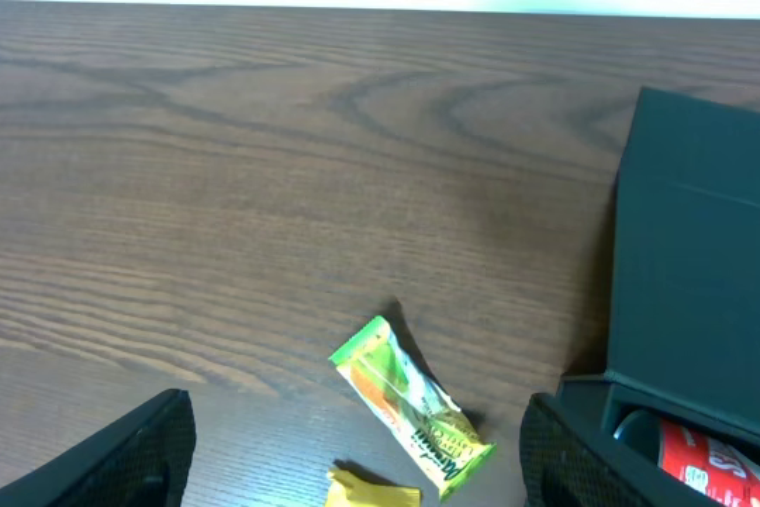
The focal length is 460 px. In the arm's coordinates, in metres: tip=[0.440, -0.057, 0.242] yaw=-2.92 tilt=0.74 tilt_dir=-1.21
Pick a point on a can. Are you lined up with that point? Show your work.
Can: pixel (742, 480)
Going straight down, the gripper lands at: (391, 395)
Error right in the picture ≈ 0.178 m
Error up in the picture ≈ -0.038 m
Picture right, in the arm's axes = (cos(yaw), sin(yaw)) = (cos(-2.92), sin(-2.92)) = (-0.976, -0.220)
Picture up, in the arm's axes = (-sin(yaw), cos(yaw)) = (0.220, -0.976)
Move = error right · picture right + error up · picture up = 0.178 · (-0.976, -0.220) + (-0.038) · (0.220, -0.976) = (-0.182, -0.002) m
New position = tip + move = (0.440, -0.057) + (-0.182, -0.002) = (0.258, -0.059) m
Distance to move = √((-0.182)² + (-0.002)²) = 0.182 m
Lined up (within 0.02 m)? 0.182 ≥ 0.02, so no
